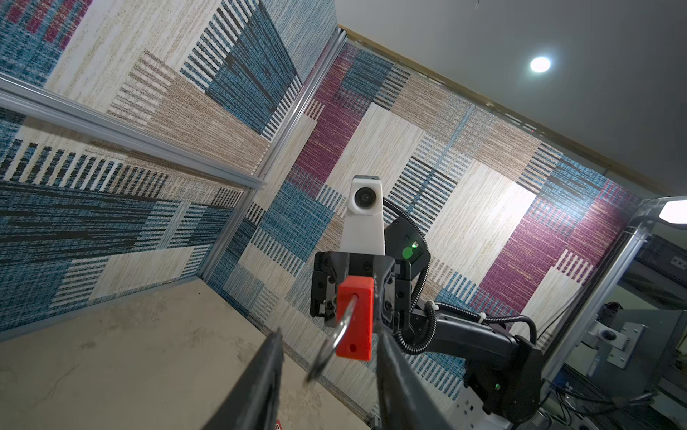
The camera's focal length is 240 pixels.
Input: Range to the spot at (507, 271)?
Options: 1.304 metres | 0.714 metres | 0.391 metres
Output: 0.714 metres
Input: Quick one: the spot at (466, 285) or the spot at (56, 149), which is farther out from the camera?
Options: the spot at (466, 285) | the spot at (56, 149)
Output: the spot at (466, 285)
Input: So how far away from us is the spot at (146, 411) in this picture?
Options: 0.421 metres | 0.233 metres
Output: 0.421 metres
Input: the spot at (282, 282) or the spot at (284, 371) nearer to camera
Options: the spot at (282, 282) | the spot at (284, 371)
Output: the spot at (284, 371)
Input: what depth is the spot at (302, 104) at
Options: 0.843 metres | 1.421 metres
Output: 0.843 metres
